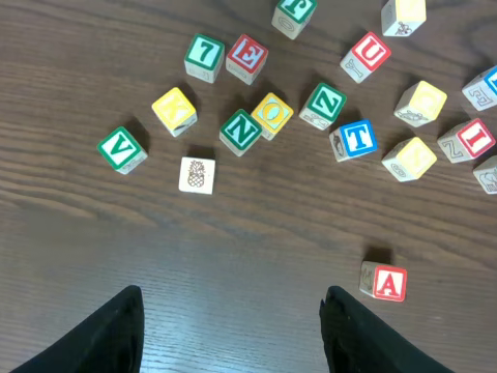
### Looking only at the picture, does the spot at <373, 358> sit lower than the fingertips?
yes

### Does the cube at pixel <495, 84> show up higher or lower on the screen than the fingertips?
higher

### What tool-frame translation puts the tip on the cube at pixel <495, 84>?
right: 259 mm, up: 19 mm and forward: 265 mm

